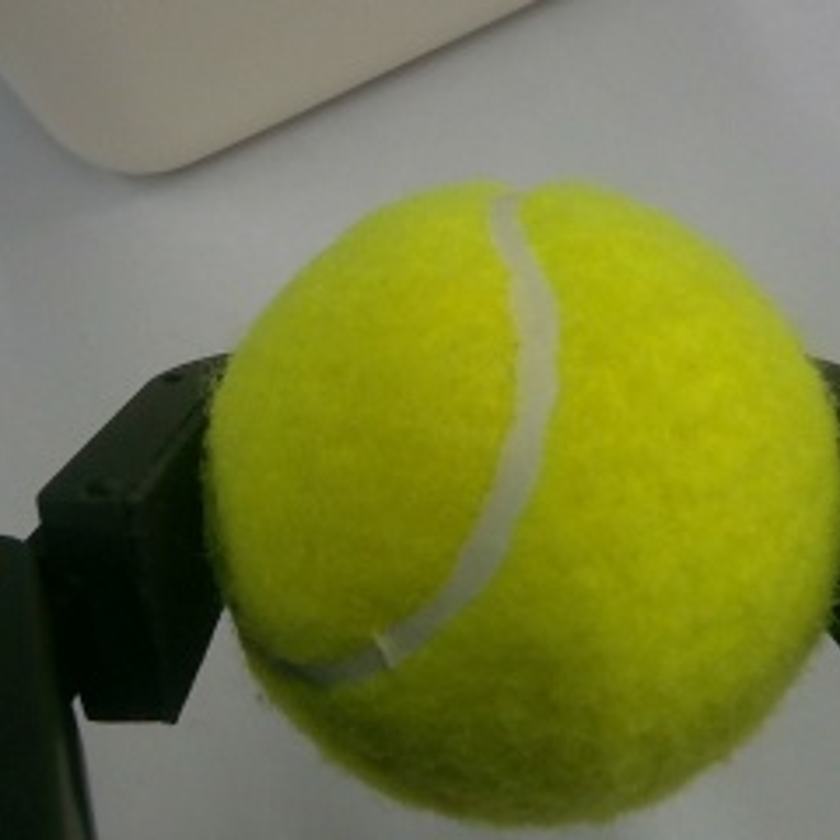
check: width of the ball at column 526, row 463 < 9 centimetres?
yep
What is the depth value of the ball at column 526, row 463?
About 6.2 centimetres from the camera.
